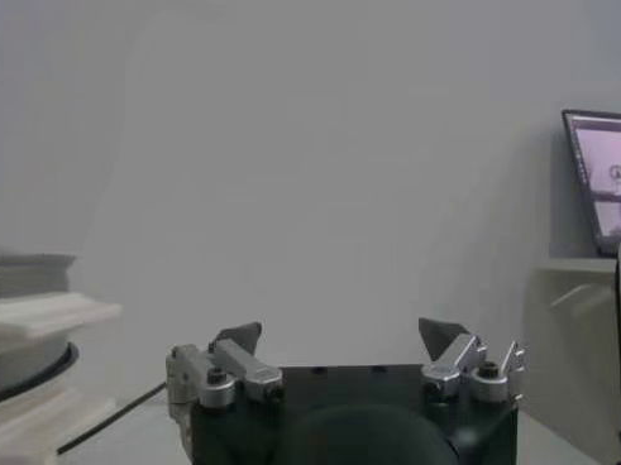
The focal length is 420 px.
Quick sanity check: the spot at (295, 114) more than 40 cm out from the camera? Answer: Yes
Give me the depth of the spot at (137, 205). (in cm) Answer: 60.9
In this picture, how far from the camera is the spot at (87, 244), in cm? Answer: 60.5
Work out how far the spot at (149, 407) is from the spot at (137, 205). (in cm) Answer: 29.0
